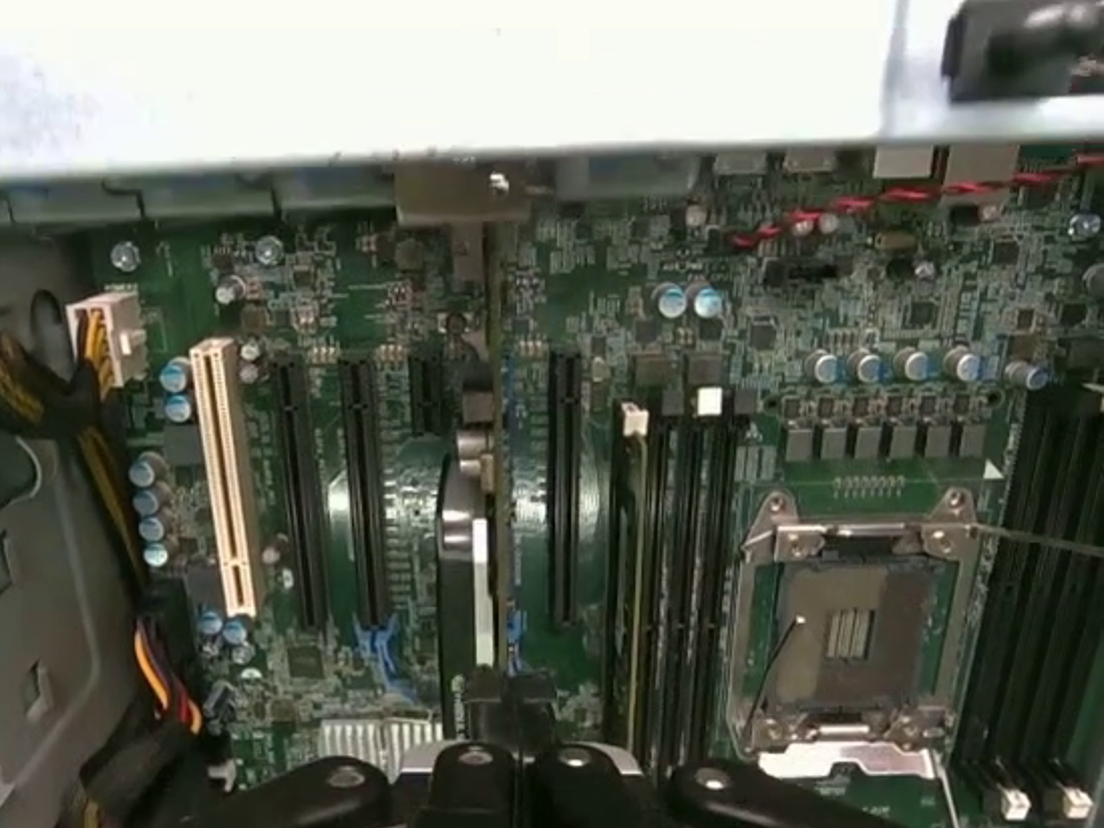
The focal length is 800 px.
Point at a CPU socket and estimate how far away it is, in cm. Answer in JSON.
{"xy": [851, 605], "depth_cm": 25.7}
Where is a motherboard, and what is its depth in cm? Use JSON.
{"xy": [686, 447], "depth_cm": 24.2}
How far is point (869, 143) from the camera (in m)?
0.077
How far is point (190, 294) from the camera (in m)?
0.231
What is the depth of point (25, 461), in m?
0.201
